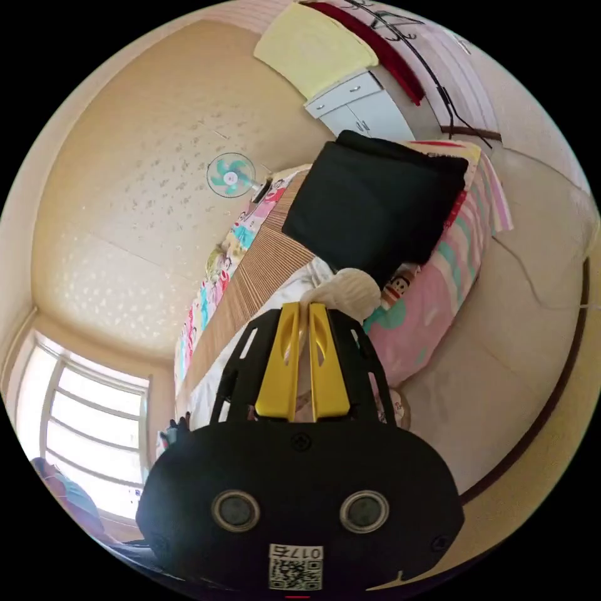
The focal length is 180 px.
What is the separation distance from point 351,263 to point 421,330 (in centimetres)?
19.0

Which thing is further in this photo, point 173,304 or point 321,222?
point 173,304

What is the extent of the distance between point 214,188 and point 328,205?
1.314m

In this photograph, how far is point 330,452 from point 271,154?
1.904m

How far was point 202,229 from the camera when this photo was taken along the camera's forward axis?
145.8cm

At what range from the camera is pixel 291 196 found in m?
0.782

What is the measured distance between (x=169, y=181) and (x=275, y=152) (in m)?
1.008

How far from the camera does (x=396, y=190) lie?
0.212 metres

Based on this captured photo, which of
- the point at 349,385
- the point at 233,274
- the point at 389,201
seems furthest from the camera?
the point at 233,274

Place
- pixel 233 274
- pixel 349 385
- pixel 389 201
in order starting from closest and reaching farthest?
pixel 349 385
pixel 389 201
pixel 233 274

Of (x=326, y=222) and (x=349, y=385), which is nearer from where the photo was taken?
(x=349, y=385)

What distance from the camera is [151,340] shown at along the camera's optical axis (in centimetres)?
178.3

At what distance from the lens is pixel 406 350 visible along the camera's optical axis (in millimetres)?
302

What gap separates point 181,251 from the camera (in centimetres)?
147.8

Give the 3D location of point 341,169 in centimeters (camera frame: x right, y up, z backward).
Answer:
(8.0, 27.9, -28.8)

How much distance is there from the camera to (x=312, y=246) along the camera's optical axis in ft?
1.202

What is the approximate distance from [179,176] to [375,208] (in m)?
1.767

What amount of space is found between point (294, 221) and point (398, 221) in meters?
0.265

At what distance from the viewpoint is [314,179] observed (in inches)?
13.94

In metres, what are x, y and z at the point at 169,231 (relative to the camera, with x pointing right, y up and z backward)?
(-1.258, 0.720, -1.308)

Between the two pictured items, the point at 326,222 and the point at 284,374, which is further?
the point at 326,222

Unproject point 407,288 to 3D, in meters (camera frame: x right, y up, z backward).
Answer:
(0.195, 0.034, -0.292)

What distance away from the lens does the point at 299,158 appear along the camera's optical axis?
53.83 inches
